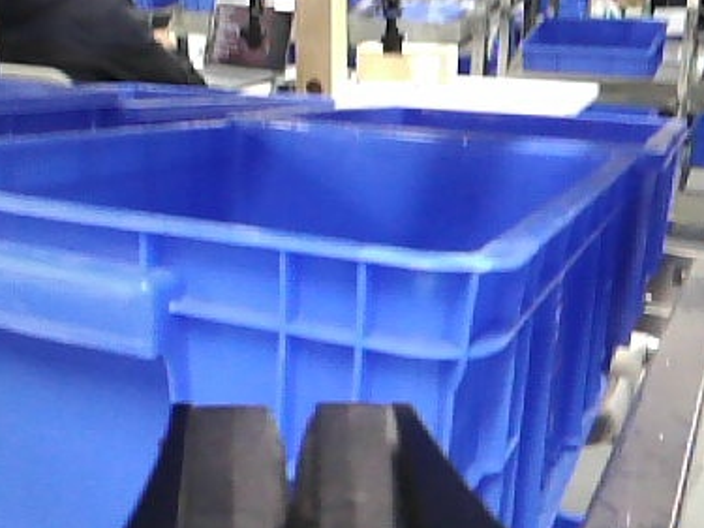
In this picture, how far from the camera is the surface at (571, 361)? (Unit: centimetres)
Estimated at 46.9 centimetres.
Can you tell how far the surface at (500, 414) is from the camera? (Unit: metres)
The depth is 0.322 metres.
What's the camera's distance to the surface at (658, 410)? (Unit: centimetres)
The depth is 60.4 centimetres.
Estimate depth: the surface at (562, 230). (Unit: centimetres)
Close to 36.2 centimetres.
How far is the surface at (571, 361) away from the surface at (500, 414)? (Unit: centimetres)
The distance is about 15.8 centimetres.
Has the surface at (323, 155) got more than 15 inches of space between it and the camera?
yes
